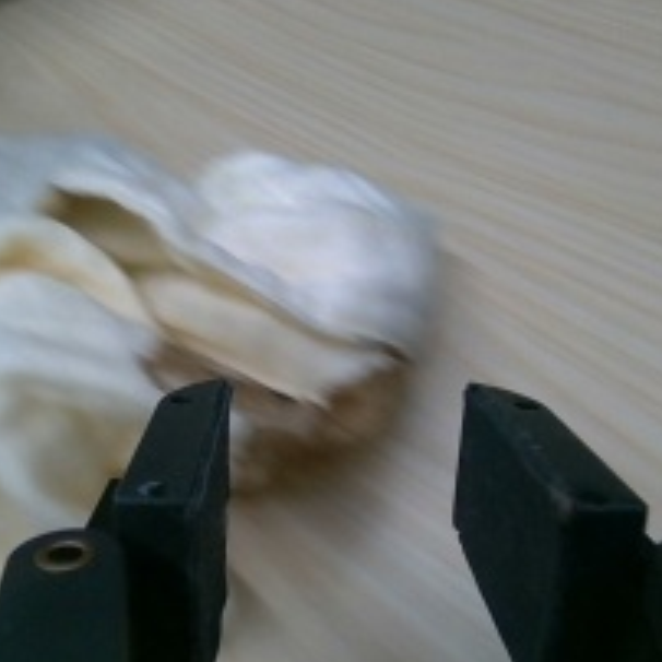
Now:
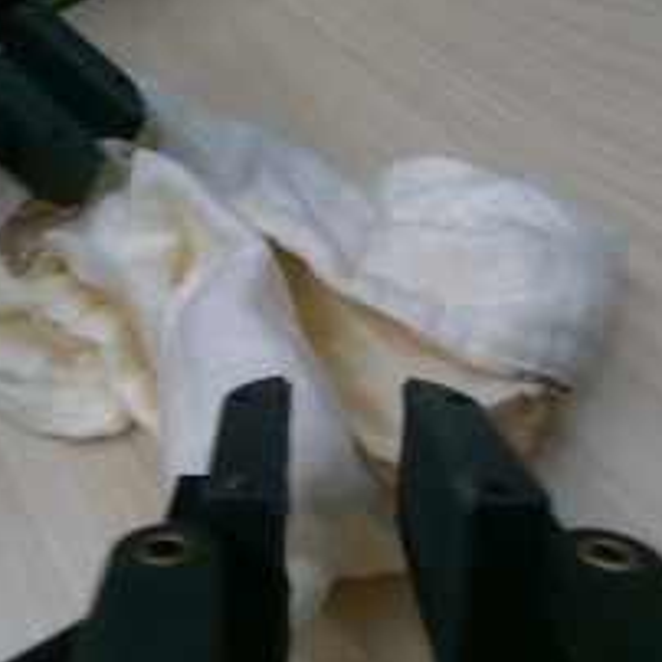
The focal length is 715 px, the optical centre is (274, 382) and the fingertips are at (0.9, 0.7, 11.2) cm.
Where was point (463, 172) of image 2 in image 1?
[283, 166]
